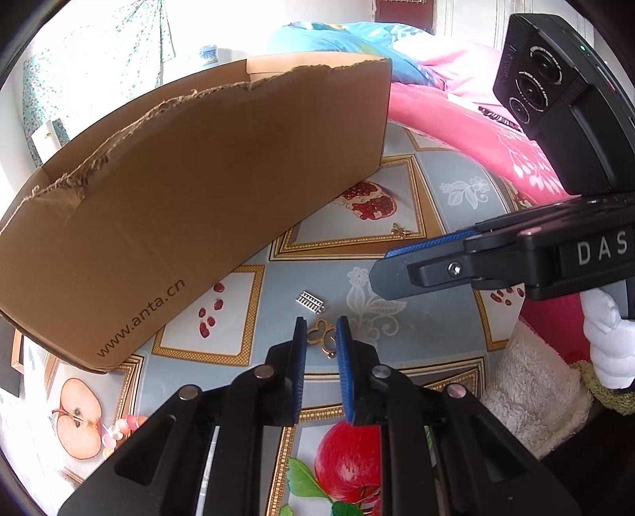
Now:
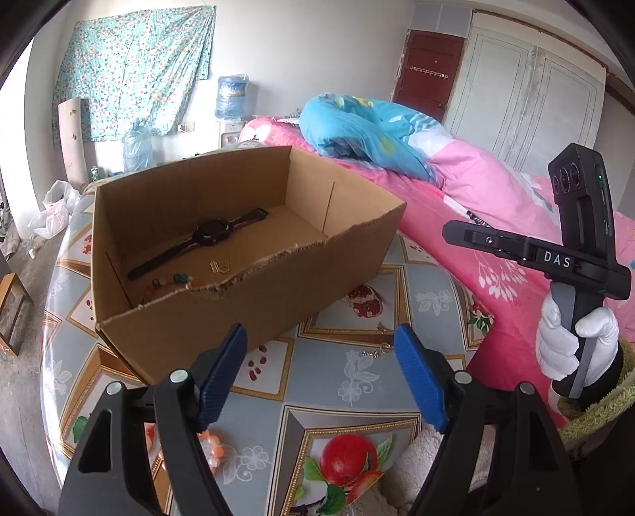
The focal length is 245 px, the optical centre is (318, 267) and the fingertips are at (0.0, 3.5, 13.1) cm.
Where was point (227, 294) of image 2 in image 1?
[91, 190]
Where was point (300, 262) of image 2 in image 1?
[214, 124]
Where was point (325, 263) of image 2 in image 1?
[272, 131]
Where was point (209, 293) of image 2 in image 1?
[61, 192]
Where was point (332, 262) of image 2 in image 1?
[287, 131]
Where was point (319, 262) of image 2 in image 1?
[259, 129]
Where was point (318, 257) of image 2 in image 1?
[250, 117]
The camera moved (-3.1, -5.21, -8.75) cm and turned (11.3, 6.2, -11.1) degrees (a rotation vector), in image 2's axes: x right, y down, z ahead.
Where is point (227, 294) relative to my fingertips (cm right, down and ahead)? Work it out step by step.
Match in image 1: (91, 190)
Lens distortion: too large to triangulate
Estimated depth ≈ 14.5 cm
Right of the camera ≈ -5.7 cm
Down from the camera ≈ 1.7 cm
Offset = (right, down, depth) - fingertips = (-5.7, 1.7, 14.5) - (0.0, 3.5, 13.1) = (-5.7, -1.8, 1.4) cm
Between the fingers? no
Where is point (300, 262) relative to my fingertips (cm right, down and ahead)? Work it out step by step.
Match in image 1: (214, 124)
Lens distortion: too large to triangulate
Estimated depth ≈ 18.1 cm
Right of the camera = (x - centre x) · depth / focal length = (300 - 318) · 18.1 / 245 = -1.3 cm
Down from the camera = (y - centre y) · depth / focal length = (262 - 267) · 18.1 / 245 = -0.4 cm
Offset = (right, down, depth) - fingertips = (-1.3, -0.4, 18.1) - (0.0, 3.5, 13.1) = (-1.3, -3.9, 5.0) cm
Between the fingers? no
